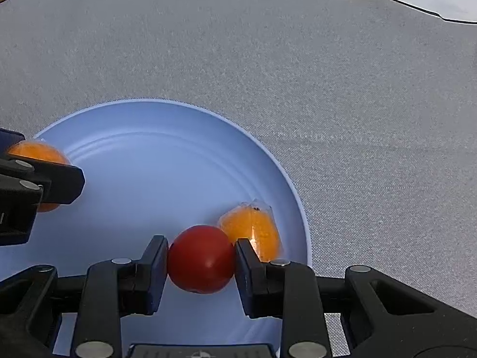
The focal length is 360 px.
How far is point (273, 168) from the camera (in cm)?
21.5
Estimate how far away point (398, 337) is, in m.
0.06
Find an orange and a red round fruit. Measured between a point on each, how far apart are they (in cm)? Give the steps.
Orange: at (29, 145), depth ~ 16.6 cm
Red round fruit: at (201, 257), depth ~ 13.1 cm
Offset in the image plane ~ 9.6 cm
Depth offset = 16.6 - 13.1 = 3.5 cm
Straight-line distance = sqrt(offset in the image plane**2 + depth offset**2) = sqrt(9.6**2 + 3.5**2) = 10.2 cm
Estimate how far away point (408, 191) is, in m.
0.23
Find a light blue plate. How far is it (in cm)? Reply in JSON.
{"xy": [163, 167], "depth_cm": 23.5}
